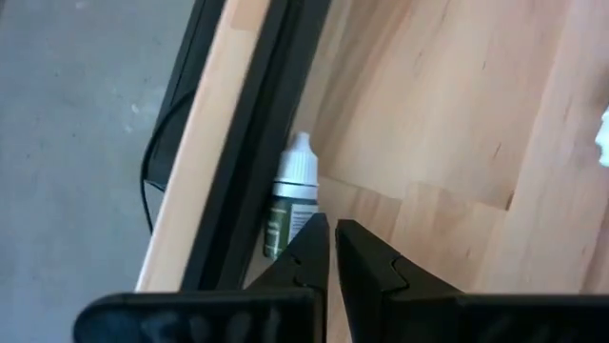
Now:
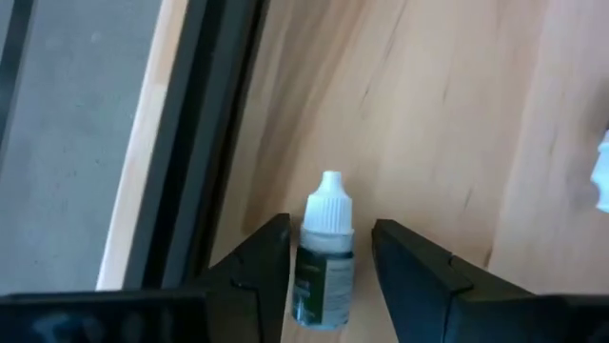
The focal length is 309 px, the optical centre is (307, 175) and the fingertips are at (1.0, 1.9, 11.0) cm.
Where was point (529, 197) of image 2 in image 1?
[545, 154]
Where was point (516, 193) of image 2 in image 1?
[534, 150]
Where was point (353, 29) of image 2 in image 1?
out of view
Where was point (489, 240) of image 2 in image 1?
[511, 187]
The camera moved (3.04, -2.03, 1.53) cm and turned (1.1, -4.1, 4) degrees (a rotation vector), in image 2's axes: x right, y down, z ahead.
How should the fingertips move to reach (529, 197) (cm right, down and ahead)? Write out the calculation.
Same point in image 1: (545, 154)
Lens distortion: small
With the camera's turn undone = (545, 154) rotated by (-1.1, 4.1, -4) degrees = (580, 141)
Disparity in y = 141 - 197 = -56 px
Pixels from centre = 141 - 175 = -34 px
Depth = (focal length · move down - pixels from centre · move ahead) / disparity = (309 · (-2.03) - (-34) · 1.53) / (-56) = (-627.27 - (-52.02)) / (-56) = -575.25 / (-56) = 10.3 cm
Right of the camera = (x - centre x) · depth / focal length = (529 - 307) · 10.3 / 309 = 7.4 cm
Down from the camera = (y - centre y) · depth / focal length = (197 - 175) · 10.3 / 309 = 0.7 cm
From the fingertips = (right, down, depth) - fingertips = (7.4, 0.7, 10.3) - (1.0, 1.9, 11.0) = (6.4, -1.2, -0.7) cm
If I closed now, would that point be between the fingertips? no
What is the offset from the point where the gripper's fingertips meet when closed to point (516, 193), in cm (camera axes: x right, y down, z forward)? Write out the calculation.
Same point in image 1: (534, 150)
Lens distortion: small
With the camera's turn undone = (534, 150) rotated by (-1.1, 4.1, -4) degrees = (567, 137)
Disparity in y = 137 - 193 = -56 px
Pixels from centre = 137 - 175 = -38 px
Depth = (focal length · move down - pixels from centre · move ahead) / disparity = (309 · (-2.03) - (-38) · 1.53) / (-56) = (-627.27 - (-58.14)) / (-56) = -569.13 / (-56) = 10.2 cm
Right of the camera = (x - centre x) · depth / focal length = (516 - 307) · 10.2 / 309 = 6.9 cm
Down from the camera = (y - centre y) · depth / focal length = (193 - 175) · 10.2 / 309 = 0.6 cm
From the fingertips = (right, down, depth) - fingertips = (6.9, 0.6, 10.2) - (1.0, 1.9, 11.0) = (5.9, -1.3, -0.8) cm
If I closed now, would that point be between the fingertips? no
